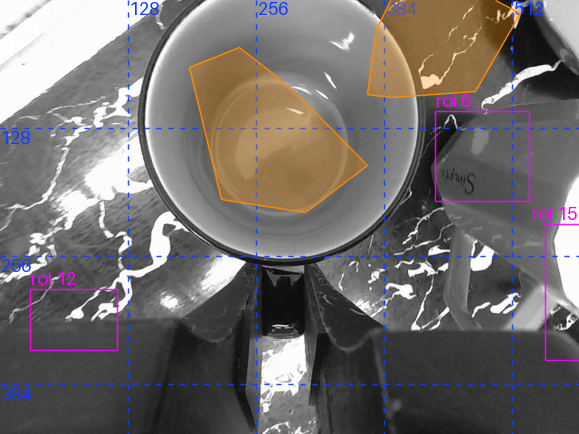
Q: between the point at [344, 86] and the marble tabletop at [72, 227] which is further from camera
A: marble tabletop at [72, 227]
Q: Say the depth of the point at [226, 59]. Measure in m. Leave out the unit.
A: 0.118
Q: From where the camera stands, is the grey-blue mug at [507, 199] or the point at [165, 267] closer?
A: grey-blue mug at [507, 199]
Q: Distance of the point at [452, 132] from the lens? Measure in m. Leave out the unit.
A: 0.219
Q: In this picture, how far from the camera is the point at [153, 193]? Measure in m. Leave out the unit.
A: 0.208
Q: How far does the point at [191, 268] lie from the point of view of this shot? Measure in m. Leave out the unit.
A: 0.224
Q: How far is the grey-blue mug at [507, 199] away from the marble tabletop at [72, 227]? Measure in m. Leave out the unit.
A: 0.228
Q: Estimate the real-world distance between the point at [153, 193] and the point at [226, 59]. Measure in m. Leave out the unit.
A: 0.115
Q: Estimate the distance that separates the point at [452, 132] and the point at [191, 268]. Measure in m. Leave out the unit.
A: 0.186
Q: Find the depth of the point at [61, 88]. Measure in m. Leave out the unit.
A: 0.188
